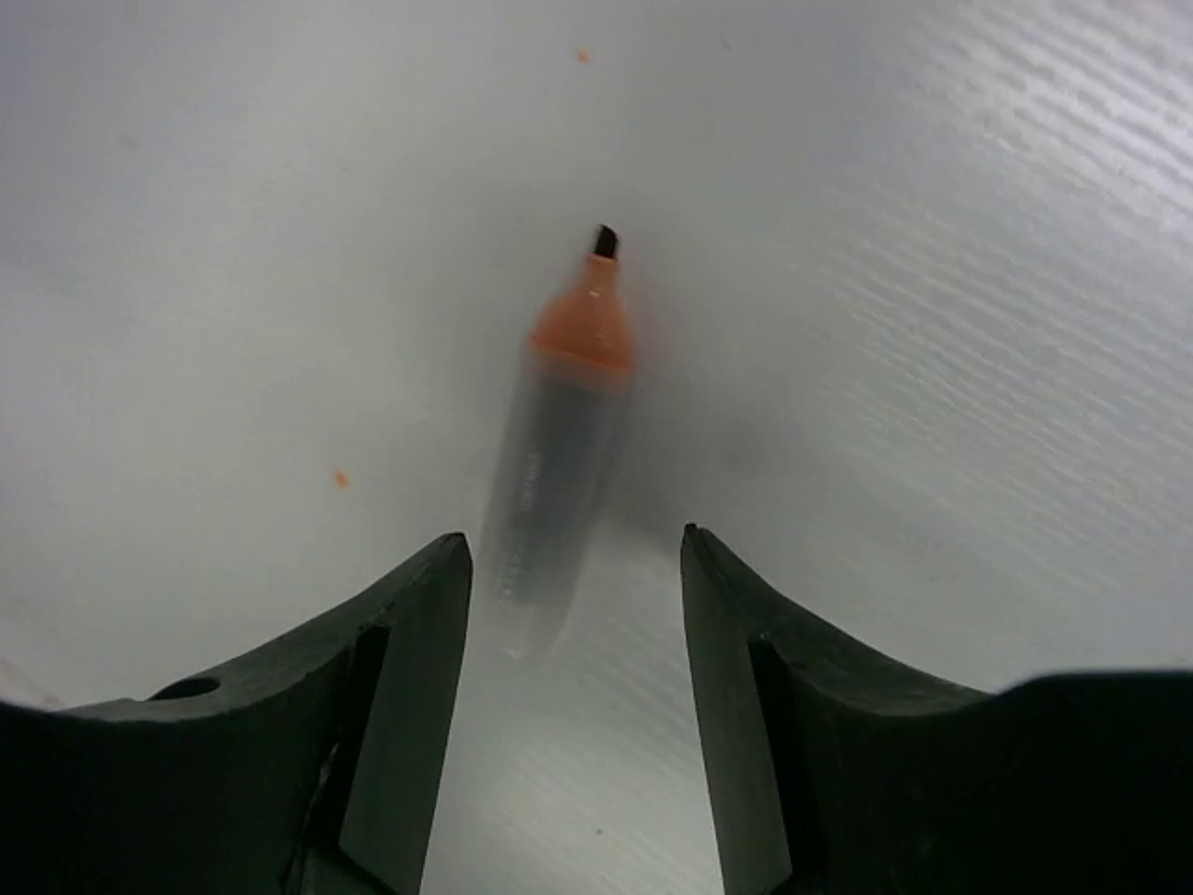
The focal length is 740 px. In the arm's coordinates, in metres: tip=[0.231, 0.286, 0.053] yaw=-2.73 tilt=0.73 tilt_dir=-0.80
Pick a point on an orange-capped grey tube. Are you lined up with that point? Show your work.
Orange-capped grey tube: pixel (556, 468)
Spot straight below the gripper: (613, 511)
Error right in the image ≈ -0.013 m
Error up in the image ≈ 0.011 m
Image right, in the arm's axes = (cos(yaw), sin(yaw)) = (cos(-2.73), sin(-2.73)) = (-0.916, -0.400)
Image up, in the arm's axes = (-sin(yaw), cos(yaw)) = (0.400, -0.916)
Move = error right * image right + error up * image up = -0.013 * (-0.916, -0.400) + 0.011 * (0.400, -0.916) = (0.016, -0.005) m
Target = tip + move = (0.231, 0.286) + (0.016, -0.005) = (0.247, 0.281) m
Distance to move = sqrt(0.016^2 + (-0.005)^2) = 0.017 m
Lined up (within 0.02 m)? 0.017 < 0.02, so yes
